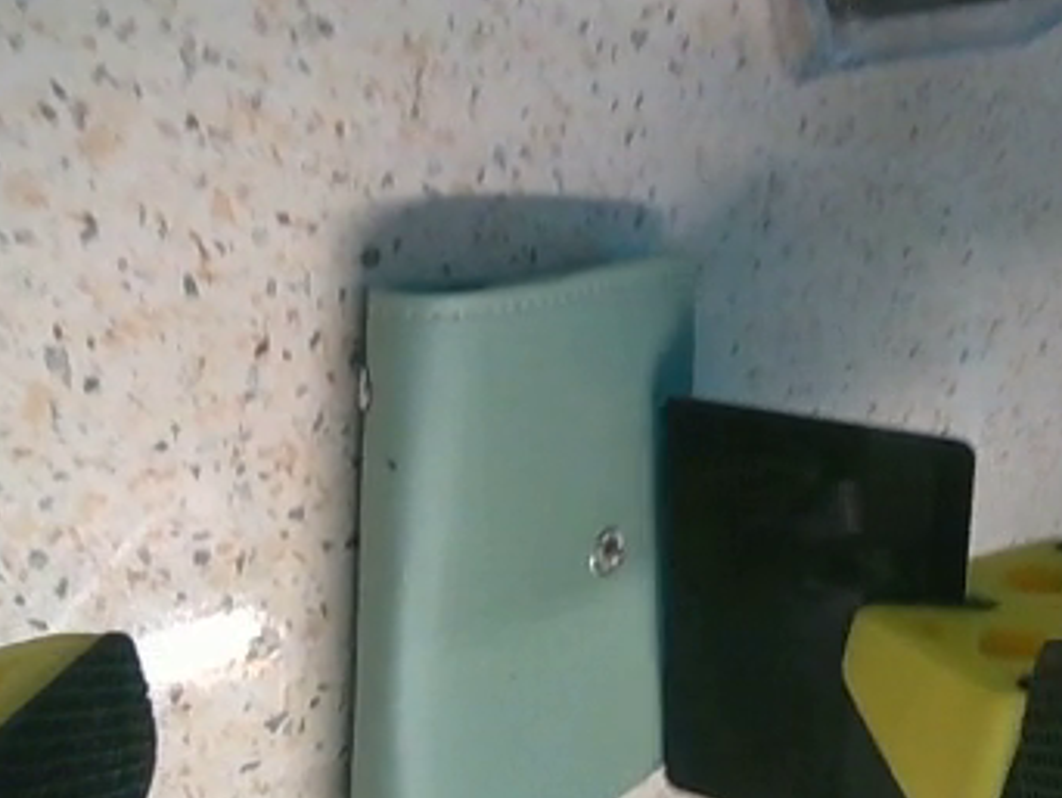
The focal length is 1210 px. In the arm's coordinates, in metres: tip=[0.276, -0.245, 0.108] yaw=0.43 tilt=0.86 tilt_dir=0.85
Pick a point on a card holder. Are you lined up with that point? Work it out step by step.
Card holder: at (510, 430)
Going straight down, the gripper lands at: (57, 437)
Error right in the picture: about 0.064 m
Error up in the picture: about -0.009 m
Picture right, in the arm's axes = (cos(yaw), sin(yaw)) = (cos(0.43), sin(0.43)) = (0.909, 0.417)
Picture up, in the arm's axes = (-sin(yaw), cos(yaw)) = (-0.417, 0.909)
Move = error right * picture right + error up * picture up = 0.064 * (0.909, 0.417) + (-0.009) * (-0.417, 0.909) = (0.062, 0.019) m
Goal = tip + move = (0.276, -0.245) + (0.062, 0.019) = (0.338, -0.226) m
Length of the move = sqrt(0.062^2 + 0.019^2) = 0.065 m
Lined up (within 0.02 m)? 0.065 >= 0.02, so no
